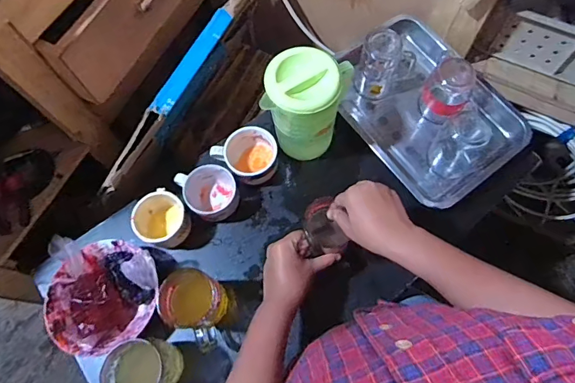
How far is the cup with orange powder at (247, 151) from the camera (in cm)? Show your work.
Opposite edges: (229, 135), (274, 173)
Real size ~ 10.2 cm
Size in pixels = sqrt((274 - 229)**2 + (173 - 135)**2) = 59 px
Focal length ~ 430 px
Distance = focal length * real size / size in pixels = 430 * 10.2 / 59 = 74.3 cm
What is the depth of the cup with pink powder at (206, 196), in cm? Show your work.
Opposite edges: (198, 166), (225, 219)
Real size ~ 9.8 cm
Size in pixels = sqrt((225 - 198)**2 + (219 - 166)**2) = 59 px
Distance = focal length * real size / size in pixels = 430 * 9.8 / 59 = 71.4 cm
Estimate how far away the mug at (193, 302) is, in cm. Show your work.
Opposite edges: (163, 281), (222, 319)
Real size ~ 10.0 cm
Size in pixels = sqrt((222 - 163)**2 + (319 - 281)**2) = 70 px
Distance = focal length * real size / size in pixels = 430 * 10.0 / 70 = 61.4 cm
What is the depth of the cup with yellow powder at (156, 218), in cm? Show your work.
Opposite edges: (129, 220), (191, 220)
Real size ~ 9.7 cm
Size in pixels = 191 - 129 = 62 px
Distance = focal length * real size / size in pixels = 430 * 9.7 / 62 = 67.3 cm
